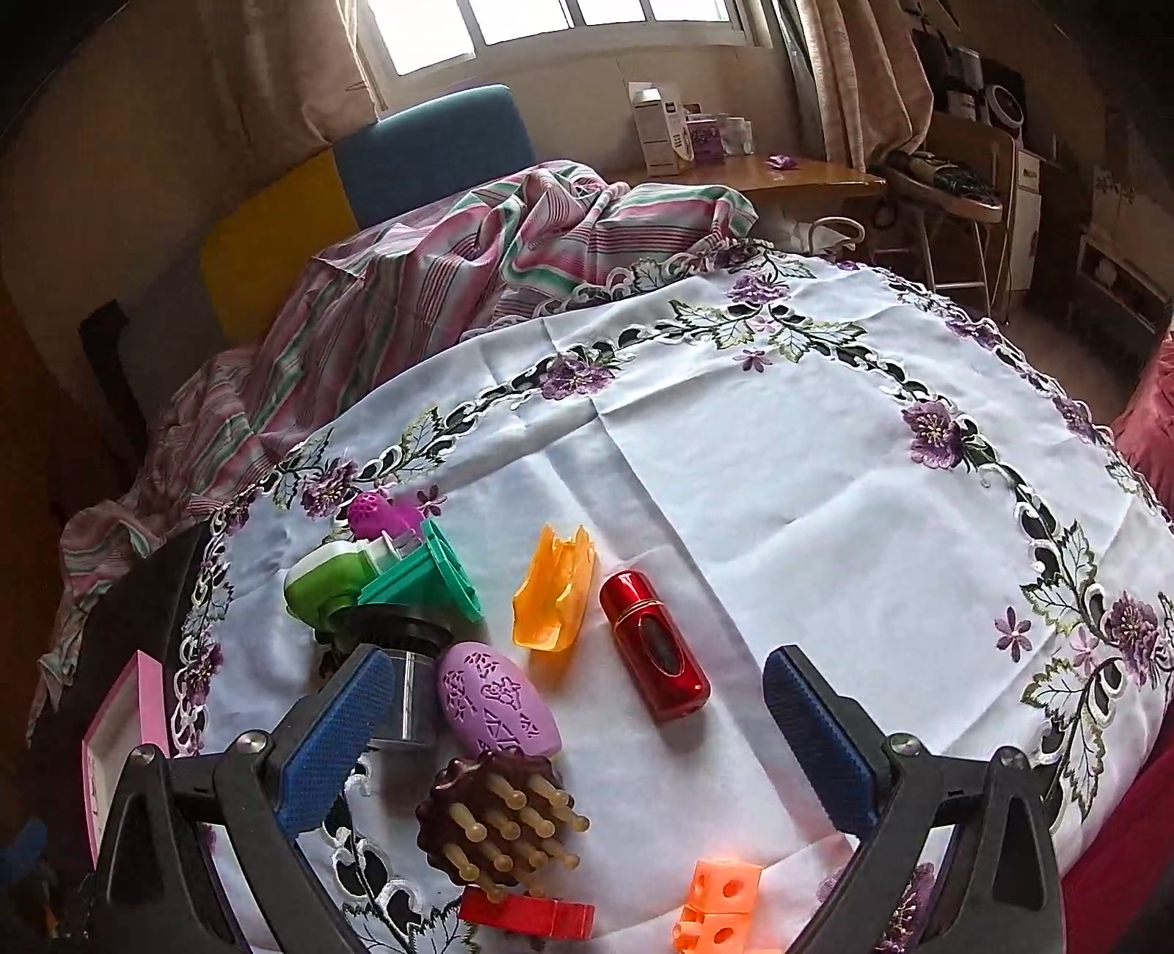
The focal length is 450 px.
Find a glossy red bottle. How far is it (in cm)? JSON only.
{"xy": [655, 644], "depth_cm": 18.4}
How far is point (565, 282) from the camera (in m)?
0.434
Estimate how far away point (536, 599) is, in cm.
22.1
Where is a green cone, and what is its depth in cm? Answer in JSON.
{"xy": [434, 577], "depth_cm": 23.0}
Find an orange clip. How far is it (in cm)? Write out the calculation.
Pixel: (555, 591)
Edges: (522, 584), (587, 603)
Span in the image = sqrt((587 - 522)**2 + (603 - 584)**2) = 68 px
True span ~ 3.3 cm
Depth = focal length * true span / span in the image = 450 * 3.3 / 68 = 21.8 cm
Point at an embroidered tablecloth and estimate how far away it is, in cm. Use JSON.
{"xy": [808, 456], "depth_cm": 25.2}
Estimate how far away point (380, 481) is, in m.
0.344
